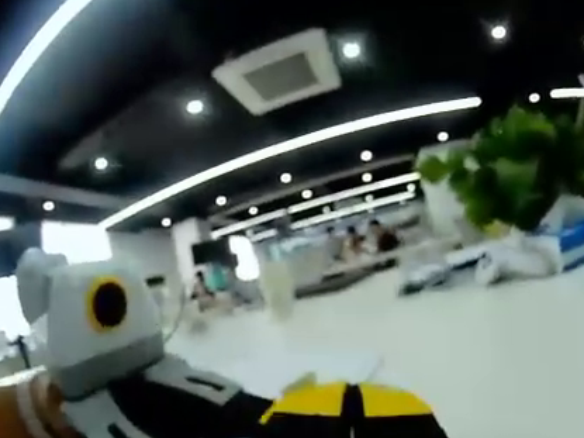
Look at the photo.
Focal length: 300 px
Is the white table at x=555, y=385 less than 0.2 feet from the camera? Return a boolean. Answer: false
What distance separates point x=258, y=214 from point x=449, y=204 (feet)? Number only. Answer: 11.7
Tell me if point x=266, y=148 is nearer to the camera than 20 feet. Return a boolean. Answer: true
